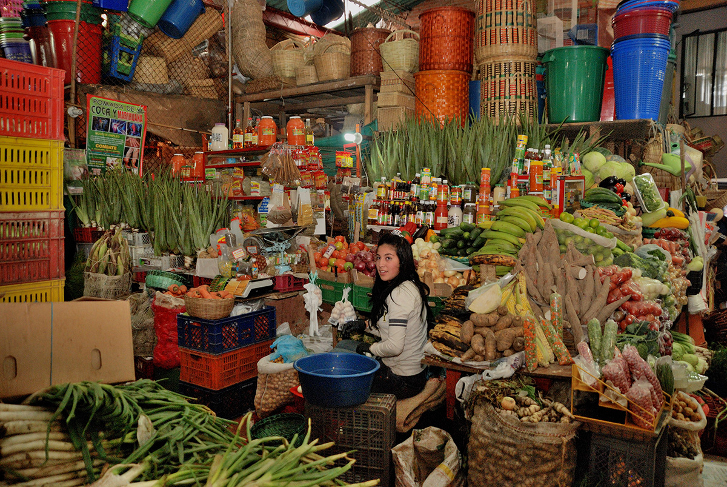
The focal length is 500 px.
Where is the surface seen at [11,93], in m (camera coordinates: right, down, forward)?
(-2.29, -0.98, 3.29)

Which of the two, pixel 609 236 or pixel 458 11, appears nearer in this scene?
pixel 609 236

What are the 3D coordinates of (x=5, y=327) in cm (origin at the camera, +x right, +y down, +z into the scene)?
(-107, 25, 151)

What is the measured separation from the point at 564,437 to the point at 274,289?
121 inches

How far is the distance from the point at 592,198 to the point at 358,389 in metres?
3.66

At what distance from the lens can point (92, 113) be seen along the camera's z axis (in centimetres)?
729

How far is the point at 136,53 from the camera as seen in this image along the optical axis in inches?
336

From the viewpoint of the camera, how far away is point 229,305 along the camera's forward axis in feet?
13.3

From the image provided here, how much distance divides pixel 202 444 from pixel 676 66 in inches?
492

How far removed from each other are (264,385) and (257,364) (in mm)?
352

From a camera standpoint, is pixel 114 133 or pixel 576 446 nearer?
pixel 576 446

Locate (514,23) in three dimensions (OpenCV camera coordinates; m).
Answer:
(1.93, -2.80, 6.43)

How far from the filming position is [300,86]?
26.8 ft

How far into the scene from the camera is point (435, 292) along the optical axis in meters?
4.13

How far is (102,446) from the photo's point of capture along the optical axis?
1411mm

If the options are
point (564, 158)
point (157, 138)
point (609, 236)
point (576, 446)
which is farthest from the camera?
point (157, 138)

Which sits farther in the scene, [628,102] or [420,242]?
[628,102]

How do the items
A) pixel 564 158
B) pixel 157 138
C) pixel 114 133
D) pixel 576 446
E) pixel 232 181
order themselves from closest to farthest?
1. pixel 576 446
2. pixel 564 158
3. pixel 232 181
4. pixel 114 133
5. pixel 157 138

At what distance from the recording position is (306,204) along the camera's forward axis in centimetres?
562

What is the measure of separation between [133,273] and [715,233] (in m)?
7.10

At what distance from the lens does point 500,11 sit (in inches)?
255

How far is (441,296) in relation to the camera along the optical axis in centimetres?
412

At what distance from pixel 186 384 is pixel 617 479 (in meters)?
3.16
